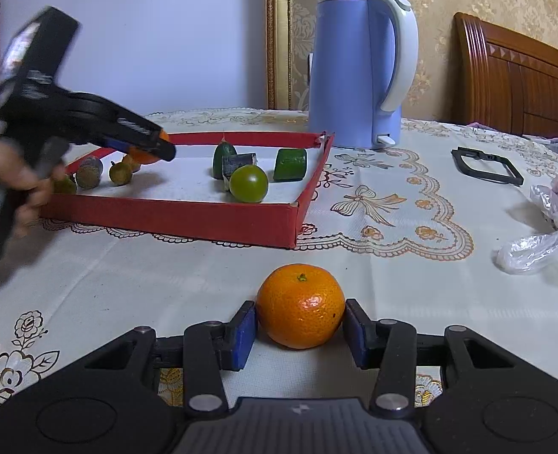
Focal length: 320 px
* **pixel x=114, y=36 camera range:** 35.7 inches
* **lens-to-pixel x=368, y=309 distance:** 6.7 inches
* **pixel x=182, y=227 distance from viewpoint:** 9.4 inches
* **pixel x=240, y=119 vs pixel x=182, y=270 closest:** Pixel x=182, y=270
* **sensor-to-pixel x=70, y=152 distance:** 21.4 inches
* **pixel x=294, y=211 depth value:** 8.4 inches
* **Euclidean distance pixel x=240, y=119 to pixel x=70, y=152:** 14.5 inches
